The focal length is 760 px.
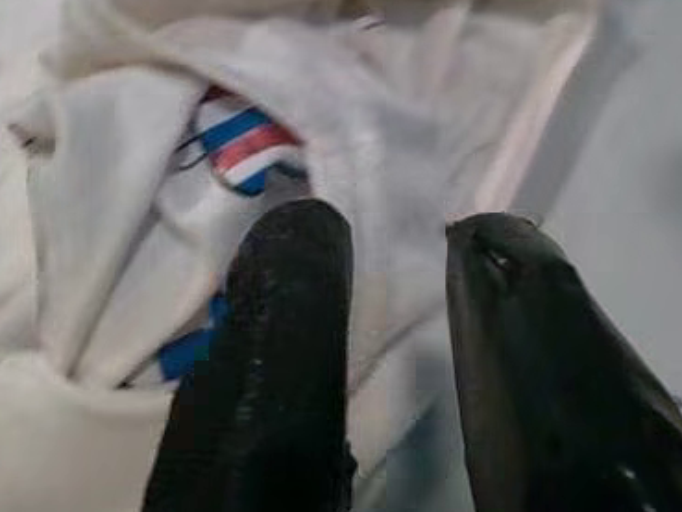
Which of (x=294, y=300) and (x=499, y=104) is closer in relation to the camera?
(x=294, y=300)

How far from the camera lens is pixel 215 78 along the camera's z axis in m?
0.164

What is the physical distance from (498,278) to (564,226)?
119 millimetres

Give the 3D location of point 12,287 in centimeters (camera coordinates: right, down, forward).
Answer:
(-8.2, 0.8, 18.8)

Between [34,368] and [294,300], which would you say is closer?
[294,300]

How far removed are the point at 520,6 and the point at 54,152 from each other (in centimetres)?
13.1

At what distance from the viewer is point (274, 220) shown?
0.298 feet

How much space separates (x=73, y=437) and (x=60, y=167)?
5.6cm

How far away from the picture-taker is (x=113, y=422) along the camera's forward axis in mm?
157

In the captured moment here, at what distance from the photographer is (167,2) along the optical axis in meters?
0.177

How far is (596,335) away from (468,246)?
2.2 cm

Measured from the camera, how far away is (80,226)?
158mm

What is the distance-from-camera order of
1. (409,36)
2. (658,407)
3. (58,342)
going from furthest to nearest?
1. (409,36)
2. (58,342)
3. (658,407)

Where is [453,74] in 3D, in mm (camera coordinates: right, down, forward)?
(31, -50, 207)

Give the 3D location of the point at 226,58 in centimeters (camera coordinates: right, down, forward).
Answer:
(-2.6, -4.5, 16.8)

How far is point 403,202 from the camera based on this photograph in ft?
0.553

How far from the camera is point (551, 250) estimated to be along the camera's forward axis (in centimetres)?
8.3

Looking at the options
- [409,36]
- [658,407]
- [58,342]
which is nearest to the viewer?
[658,407]

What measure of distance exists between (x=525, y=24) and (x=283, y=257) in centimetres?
15.4

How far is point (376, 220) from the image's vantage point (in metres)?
0.158

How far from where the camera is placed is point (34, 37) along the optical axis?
0.311m

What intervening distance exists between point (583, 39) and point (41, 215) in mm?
141

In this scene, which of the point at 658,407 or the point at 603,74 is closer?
the point at 658,407
